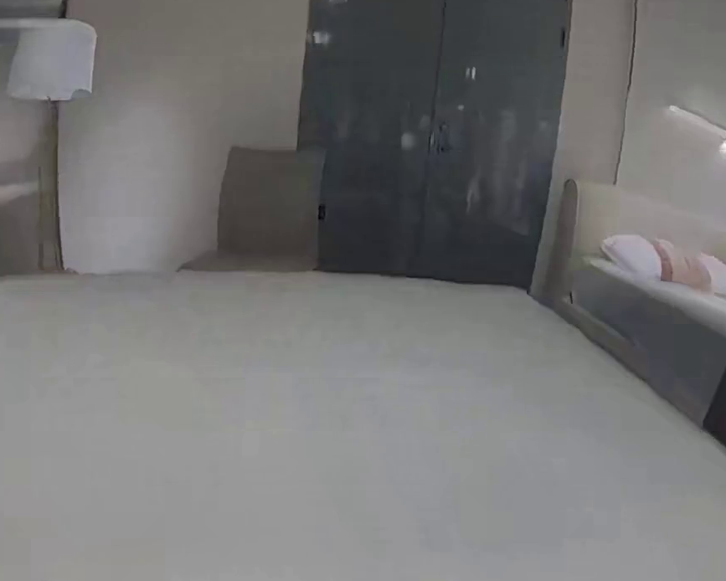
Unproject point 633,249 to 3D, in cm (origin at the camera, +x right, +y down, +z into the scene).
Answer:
(143.5, -30.3, 234.3)

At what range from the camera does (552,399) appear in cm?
56.4

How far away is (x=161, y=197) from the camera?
8.114 ft

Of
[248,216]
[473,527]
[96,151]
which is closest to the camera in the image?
[473,527]

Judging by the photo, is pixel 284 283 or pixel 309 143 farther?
pixel 309 143

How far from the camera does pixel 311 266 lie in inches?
65.75

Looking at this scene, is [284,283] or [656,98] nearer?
[284,283]

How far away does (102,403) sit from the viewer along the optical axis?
1.472 feet

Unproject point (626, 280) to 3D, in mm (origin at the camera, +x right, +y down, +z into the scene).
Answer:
(1265, -119, 2119)

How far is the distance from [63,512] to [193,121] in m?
2.503

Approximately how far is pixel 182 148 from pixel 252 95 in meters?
0.461

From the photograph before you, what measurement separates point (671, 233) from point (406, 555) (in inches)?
118.80

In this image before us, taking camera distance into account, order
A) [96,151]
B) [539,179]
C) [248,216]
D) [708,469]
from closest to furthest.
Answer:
[708,469] → [248,216] → [96,151] → [539,179]

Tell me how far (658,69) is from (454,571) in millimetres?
3383

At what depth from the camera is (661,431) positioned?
0.515 m

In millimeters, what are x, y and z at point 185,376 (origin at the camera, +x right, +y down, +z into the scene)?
(-208, 93, 528)

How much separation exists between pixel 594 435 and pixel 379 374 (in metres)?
0.268

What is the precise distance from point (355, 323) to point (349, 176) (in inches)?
77.99

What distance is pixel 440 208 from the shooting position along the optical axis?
273.5 centimetres

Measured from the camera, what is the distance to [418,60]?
2516mm

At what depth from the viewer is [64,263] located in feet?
7.967

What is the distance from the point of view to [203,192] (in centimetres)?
251.0
